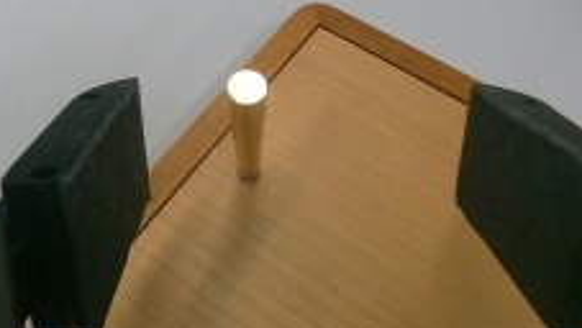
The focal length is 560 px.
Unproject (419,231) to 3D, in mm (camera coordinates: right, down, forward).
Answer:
(31, 16, 138)

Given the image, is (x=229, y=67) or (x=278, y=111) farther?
(x=229, y=67)

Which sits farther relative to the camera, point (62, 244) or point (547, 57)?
point (547, 57)

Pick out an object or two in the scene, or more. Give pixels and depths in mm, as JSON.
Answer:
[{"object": "short wooden peg", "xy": [247, 129], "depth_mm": 126}]

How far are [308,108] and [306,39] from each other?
24mm

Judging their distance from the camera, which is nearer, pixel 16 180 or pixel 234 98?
pixel 16 180

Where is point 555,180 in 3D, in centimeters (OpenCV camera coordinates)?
(4.0, 0.2, 8.7)

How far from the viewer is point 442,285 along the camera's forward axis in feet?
0.44

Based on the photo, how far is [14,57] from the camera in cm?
17.5

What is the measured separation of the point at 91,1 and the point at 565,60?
0.17 metres

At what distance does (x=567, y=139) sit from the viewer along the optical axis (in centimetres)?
8.7

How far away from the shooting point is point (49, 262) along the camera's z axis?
0.08 metres

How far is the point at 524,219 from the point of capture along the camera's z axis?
9.5 centimetres

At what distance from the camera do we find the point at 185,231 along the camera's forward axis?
0.14 m

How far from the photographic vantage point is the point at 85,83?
17.3cm

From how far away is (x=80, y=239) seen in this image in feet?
0.25

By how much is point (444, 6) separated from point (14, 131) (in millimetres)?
152
